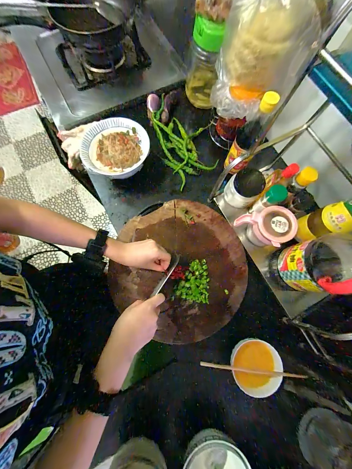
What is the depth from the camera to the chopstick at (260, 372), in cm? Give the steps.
Edges: (199, 364), (308, 378)
True span across the view ≈ 24.3 cm
Apparent span = sqrt((308 - 199)^2 + (378 - 364)^2) = 110 px
Focal length ≈ 180 px
Depth = focal length * true span / apparent span = 180 * 24.3 / 110 = 39.8 cm
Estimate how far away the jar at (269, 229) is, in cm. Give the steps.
Edges: (233, 226), (298, 226)
True span across the view ≈ 16.2 cm
Apparent span = 298 - 233 = 65 px
Depth = focal length * true span / apparent span = 180 * 16.2 / 65 = 44.9 cm
